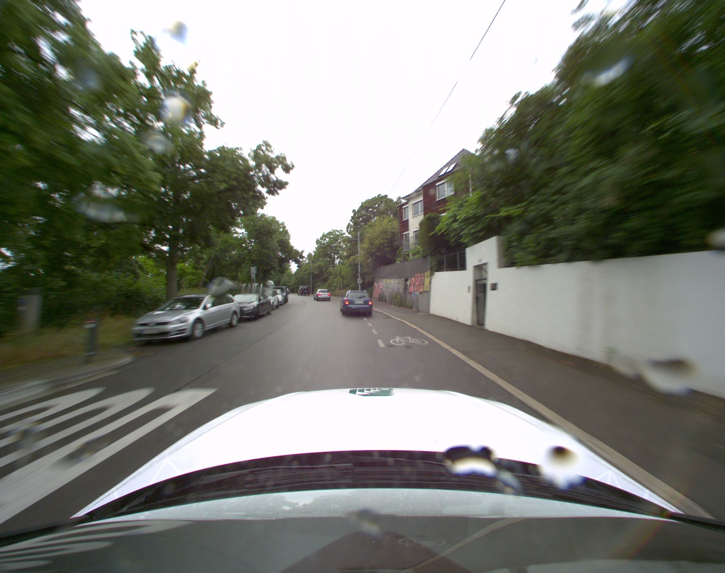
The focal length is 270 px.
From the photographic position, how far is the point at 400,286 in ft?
70.8

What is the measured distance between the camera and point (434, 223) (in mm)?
15398

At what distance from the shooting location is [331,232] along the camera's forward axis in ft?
200

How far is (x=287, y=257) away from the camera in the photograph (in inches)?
1320

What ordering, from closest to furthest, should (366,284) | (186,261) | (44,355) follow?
1. (44,355)
2. (186,261)
3. (366,284)

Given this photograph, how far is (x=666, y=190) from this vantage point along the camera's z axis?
4537mm

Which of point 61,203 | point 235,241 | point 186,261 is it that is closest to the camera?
point 61,203

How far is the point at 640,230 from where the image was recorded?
422cm

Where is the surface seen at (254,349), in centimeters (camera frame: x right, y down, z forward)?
(-282, 158, 678)

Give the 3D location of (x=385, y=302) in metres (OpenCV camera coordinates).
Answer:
(1.66, 1.61, 25.92)

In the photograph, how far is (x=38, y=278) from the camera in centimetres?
1165

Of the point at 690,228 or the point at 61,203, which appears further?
the point at 61,203

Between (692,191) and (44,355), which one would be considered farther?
(44,355)

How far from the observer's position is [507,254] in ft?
28.1

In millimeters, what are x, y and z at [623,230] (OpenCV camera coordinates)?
(4212, -890, 4473)

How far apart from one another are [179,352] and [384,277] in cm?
2164

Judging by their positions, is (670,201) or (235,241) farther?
(235,241)

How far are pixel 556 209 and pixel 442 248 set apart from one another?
32.7ft

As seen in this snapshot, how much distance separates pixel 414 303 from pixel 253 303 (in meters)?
9.62

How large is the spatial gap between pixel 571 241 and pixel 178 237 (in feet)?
45.3

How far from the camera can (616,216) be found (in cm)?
483

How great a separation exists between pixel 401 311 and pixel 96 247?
1509 cm

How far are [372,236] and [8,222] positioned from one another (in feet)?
87.3
